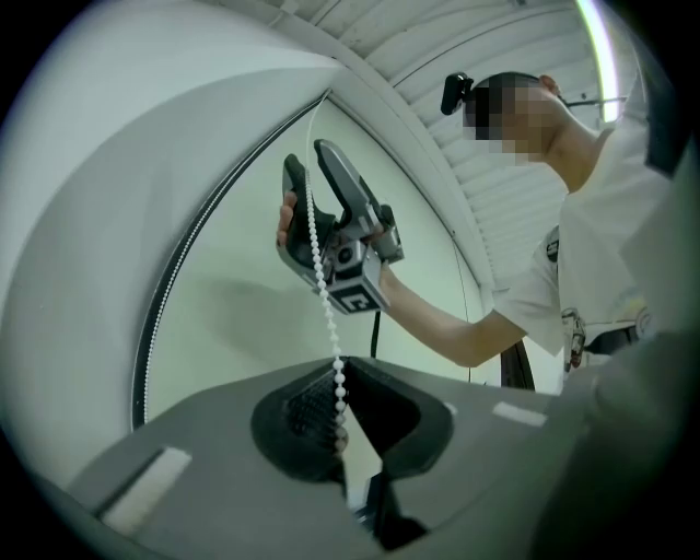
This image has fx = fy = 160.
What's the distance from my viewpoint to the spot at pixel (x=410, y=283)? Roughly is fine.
About 24 in.
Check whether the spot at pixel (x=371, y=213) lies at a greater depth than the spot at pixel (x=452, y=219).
No.
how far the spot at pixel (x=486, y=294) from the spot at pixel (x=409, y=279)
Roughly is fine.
About 110 in.
